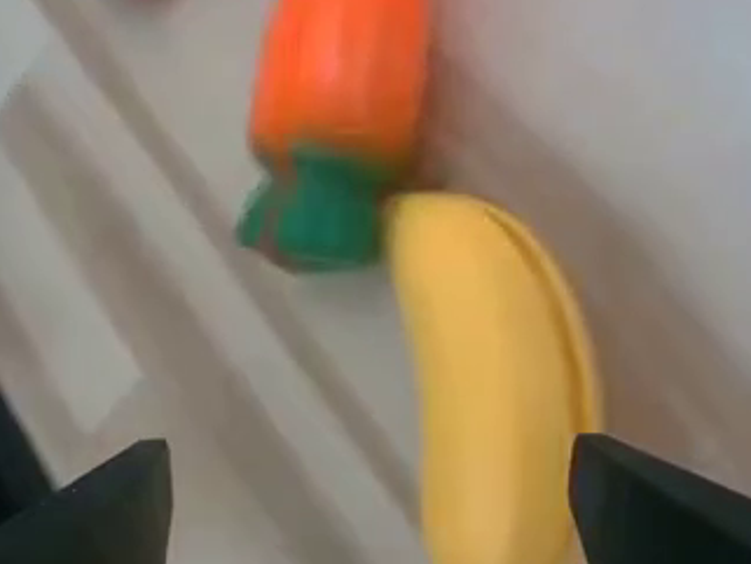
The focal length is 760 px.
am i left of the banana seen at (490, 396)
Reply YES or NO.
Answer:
YES
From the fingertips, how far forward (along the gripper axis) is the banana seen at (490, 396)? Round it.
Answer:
approximately 4 centimeters
